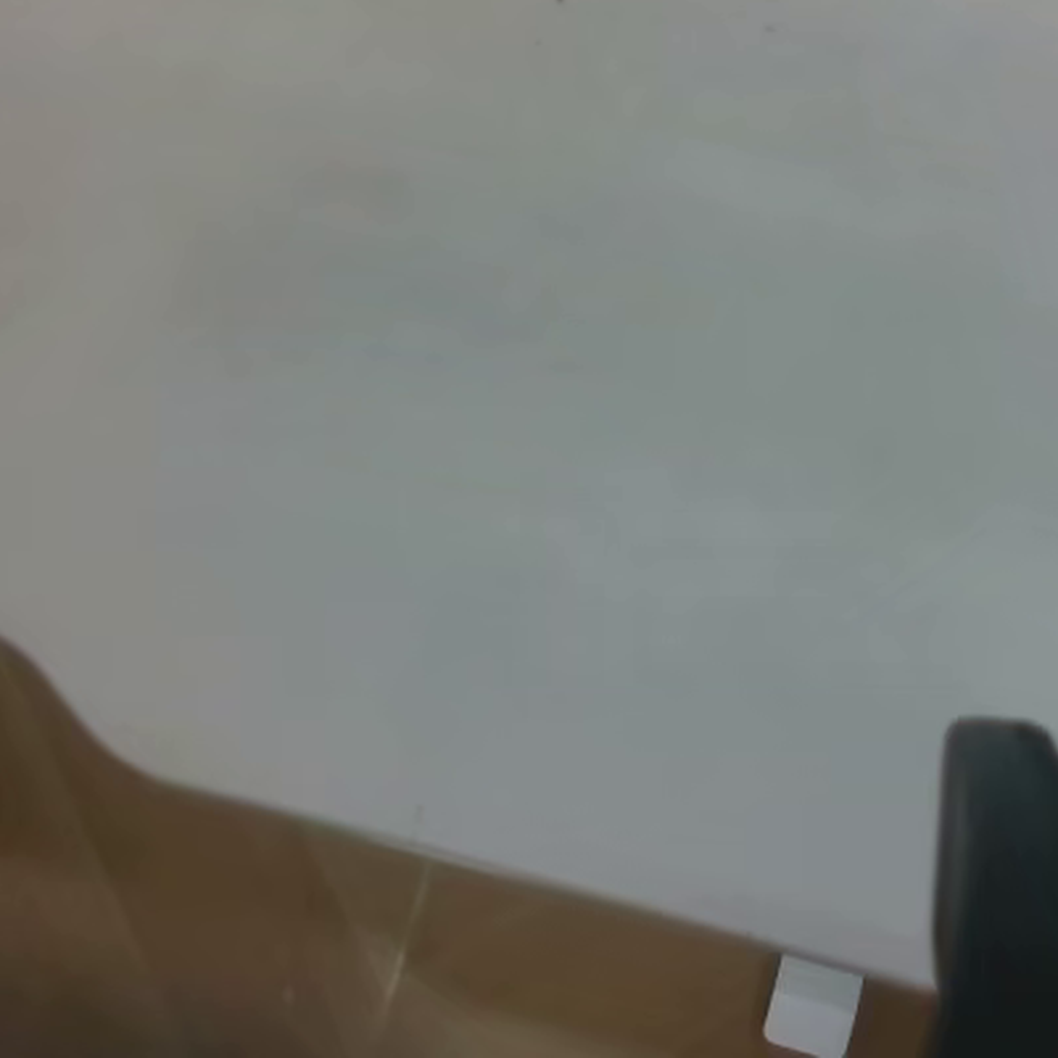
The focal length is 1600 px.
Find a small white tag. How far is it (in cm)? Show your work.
Location: (819, 1006)
Edges: (770, 995), (857, 1017)
Apparent size = √((857 - 770)² + (1017 - 995)²) = 90 px
Physical size ≈ 2.1 cm
Depth = focal length · physical size / apparent size = 1600 · 2.1 / 90 = 37.3 cm
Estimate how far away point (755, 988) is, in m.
0.39
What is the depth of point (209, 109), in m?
0.47
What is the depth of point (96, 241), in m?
0.45
